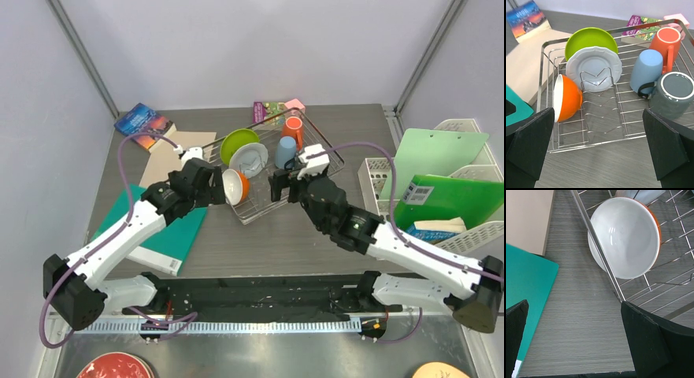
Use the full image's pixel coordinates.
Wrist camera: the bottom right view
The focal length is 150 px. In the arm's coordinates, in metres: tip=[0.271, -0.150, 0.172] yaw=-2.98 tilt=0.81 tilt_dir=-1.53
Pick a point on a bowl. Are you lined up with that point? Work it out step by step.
Bowl: at (626, 237)
Where the gripper would land, going straight down: (566, 288)
Gap right in the picture ≈ 0.082 m
Gap up in the picture ≈ 0.083 m
Picture right, in the arm's axes = (cos(yaw), sin(yaw)) = (cos(-2.98), sin(-2.98)) = (-0.987, -0.161)
Picture up, in the arm's axes = (-sin(yaw), cos(yaw)) = (0.161, -0.987)
Move = gap right * picture right + gap up * picture up = 0.082 * (-0.987, -0.161) + 0.083 * (0.161, -0.987) = (-0.068, -0.095) m
New position = tip + move = (0.271, -0.150) + (-0.068, -0.095) = (0.203, -0.245) m
Distance to move = sqrt((-0.068)^2 + (-0.095)^2) = 0.117 m
Lined up (within 0.02 m)? 0.117 >= 0.02, so no
